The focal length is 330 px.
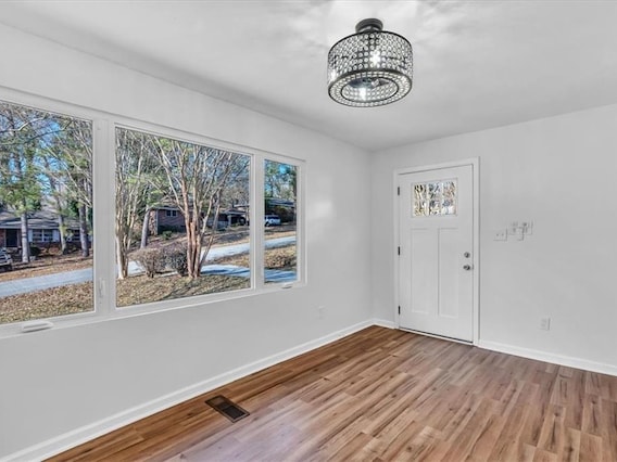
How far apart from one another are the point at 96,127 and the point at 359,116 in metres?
2.13

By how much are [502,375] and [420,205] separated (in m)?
2.00

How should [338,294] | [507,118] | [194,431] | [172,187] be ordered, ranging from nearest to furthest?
[194,431], [172,187], [507,118], [338,294]

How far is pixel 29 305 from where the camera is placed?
1.95 metres

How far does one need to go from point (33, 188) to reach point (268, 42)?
1.60m

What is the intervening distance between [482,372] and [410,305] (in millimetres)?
1281

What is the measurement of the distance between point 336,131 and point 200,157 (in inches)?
61.9

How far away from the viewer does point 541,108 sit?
9.48 feet

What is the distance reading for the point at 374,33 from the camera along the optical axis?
157 cm

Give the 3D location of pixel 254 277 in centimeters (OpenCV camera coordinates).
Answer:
(-50, 43, 310)

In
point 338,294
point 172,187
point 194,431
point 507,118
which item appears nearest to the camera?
point 194,431

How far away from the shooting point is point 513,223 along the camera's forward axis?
330 centimetres

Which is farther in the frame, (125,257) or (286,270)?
(286,270)

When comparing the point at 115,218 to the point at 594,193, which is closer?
the point at 115,218

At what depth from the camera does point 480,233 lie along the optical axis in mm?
3523

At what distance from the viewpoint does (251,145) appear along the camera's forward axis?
3.02 metres

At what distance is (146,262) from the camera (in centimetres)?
244

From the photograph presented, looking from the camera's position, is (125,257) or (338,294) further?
(338,294)

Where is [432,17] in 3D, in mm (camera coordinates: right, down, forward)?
(646, -1106, 1692)

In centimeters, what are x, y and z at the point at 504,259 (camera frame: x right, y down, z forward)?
(203, 30, 336)

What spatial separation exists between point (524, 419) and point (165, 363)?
8.22 feet

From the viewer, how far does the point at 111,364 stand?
84.9 inches

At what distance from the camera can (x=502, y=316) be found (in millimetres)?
3375
